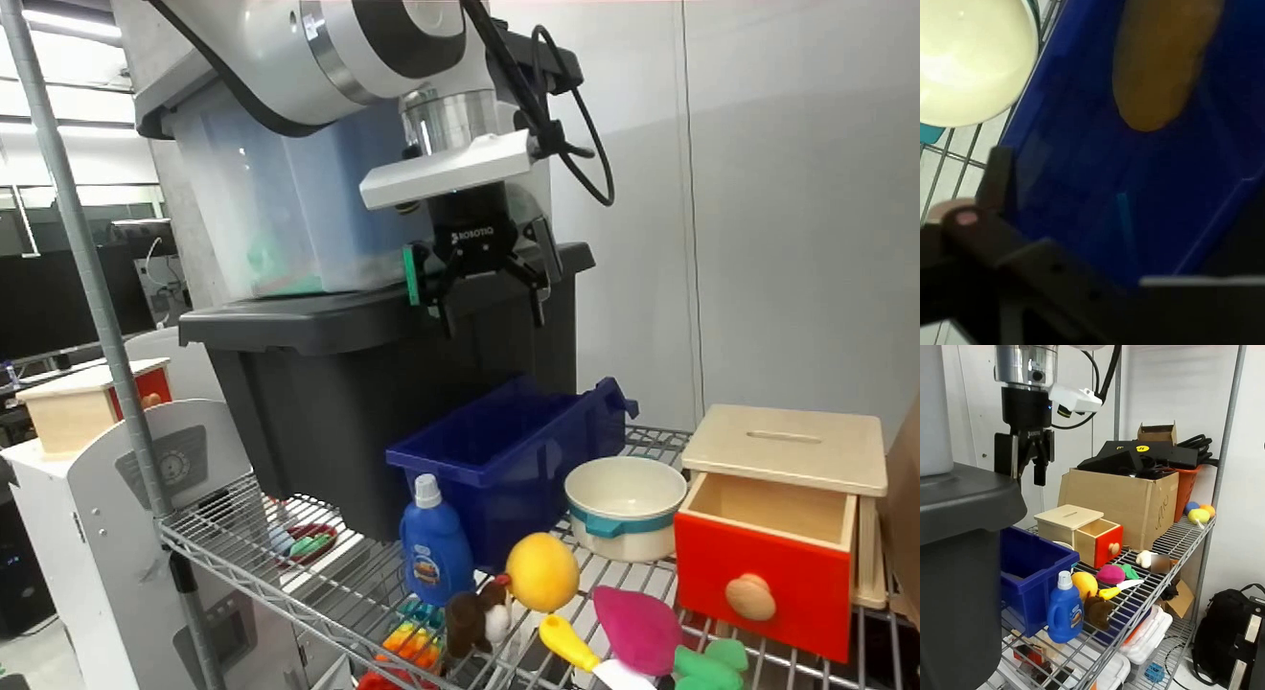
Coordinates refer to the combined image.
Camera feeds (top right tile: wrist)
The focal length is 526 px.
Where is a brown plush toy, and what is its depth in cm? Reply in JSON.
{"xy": [1169, 30], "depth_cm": 32.7}
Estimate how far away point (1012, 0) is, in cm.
36.8
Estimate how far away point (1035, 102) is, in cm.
28.3
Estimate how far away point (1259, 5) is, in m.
0.351
